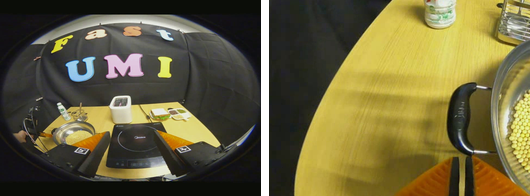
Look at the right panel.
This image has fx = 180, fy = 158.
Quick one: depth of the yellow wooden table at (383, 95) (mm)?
260
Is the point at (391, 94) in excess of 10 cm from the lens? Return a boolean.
true
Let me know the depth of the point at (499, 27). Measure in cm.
26
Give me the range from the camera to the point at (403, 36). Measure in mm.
321
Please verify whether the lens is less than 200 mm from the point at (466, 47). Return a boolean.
false
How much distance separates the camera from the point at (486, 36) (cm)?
29
